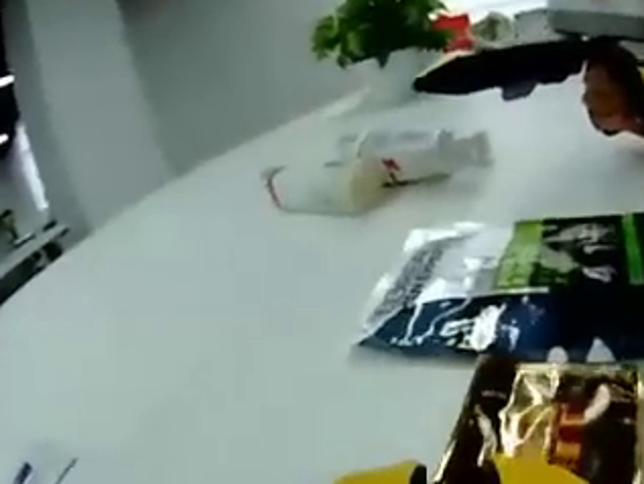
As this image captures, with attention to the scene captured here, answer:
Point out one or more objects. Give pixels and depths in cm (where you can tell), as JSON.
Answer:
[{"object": "clear packet", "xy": [376, 171]}, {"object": "potted plant", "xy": [384, 21], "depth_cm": 94.4}, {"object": "white table", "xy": [183, 363], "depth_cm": 24.4}, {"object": "small card", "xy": [43, 478]}, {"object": "gold sachet", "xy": [559, 434], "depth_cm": 10.7}]

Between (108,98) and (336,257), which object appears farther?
(108,98)

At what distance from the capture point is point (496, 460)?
9.2cm

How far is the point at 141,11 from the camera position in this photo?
3.283m

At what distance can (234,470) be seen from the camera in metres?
0.153

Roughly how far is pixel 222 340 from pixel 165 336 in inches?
2.57

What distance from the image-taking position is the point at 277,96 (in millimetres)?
2933

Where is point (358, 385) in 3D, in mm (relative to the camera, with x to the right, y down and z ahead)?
(13, 59, 172)

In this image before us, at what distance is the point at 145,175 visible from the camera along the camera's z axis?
9.576 ft

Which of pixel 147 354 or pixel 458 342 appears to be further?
pixel 147 354

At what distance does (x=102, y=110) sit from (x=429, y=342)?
3103mm

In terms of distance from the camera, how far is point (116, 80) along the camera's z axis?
8.861 ft

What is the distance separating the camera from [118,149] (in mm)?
2754

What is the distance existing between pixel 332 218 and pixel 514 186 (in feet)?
0.508

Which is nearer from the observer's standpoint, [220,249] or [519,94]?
[519,94]

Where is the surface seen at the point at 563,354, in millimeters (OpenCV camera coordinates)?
(88, 42, 137)

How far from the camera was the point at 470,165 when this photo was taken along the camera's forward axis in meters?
0.362

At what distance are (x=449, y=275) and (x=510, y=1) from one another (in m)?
2.391
